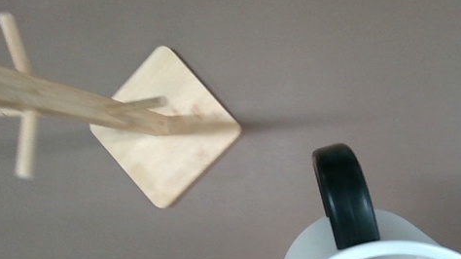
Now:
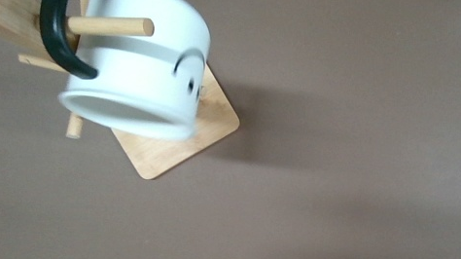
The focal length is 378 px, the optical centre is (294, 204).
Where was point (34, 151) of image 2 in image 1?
[61, 202]
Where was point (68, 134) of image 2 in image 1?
[20, 175]
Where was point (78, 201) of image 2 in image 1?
[106, 242]
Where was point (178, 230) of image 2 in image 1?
[203, 254]
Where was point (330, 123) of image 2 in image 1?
[338, 103]
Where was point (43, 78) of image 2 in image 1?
[55, 132]
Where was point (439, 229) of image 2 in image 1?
out of view
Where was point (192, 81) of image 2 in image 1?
moved
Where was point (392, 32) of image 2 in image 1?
out of view
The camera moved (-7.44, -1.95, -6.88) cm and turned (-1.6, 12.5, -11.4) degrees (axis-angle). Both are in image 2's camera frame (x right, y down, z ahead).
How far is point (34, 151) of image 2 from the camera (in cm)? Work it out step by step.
In image 1: (61, 202)
Lens distortion: small
With the camera's turn undone = (61, 202) rotated by (1.6, -12.5, 11.4) degrees = (-66, 126)
Disparity in x = -66 - 34 = -100 px
Pixels from centre = -66 - 294 = -360 px
Depth = (focal length * move right - pixels from centre * move ahead) / disparity = (378 * (-7.44) - (-360) * (-6.88)) / (-100) = (-2812.32 - 2476.8) / (-100) = -5289.12 / (-100) = 52.9 cm
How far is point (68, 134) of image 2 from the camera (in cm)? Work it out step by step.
In image 1: (20, 175)
Lens distortion: small
With the camera's turn undone = (20, 175) rotated by (1.6, -12.5, 11.4) degrees = (-118, 82)
Disparity in x = -118 - 68 = -186 px
Pixels from centre = -118 - 294 = -412 px
Depth = (focal length * move right - pixels from centre * move ahead) / disparity = (378 * (-7.44) - (-412) * (-6.88)) / (-186) = (-2812.32 - 2834.56) / (-186) = -5646.88 / (-186) = 30.4 cm
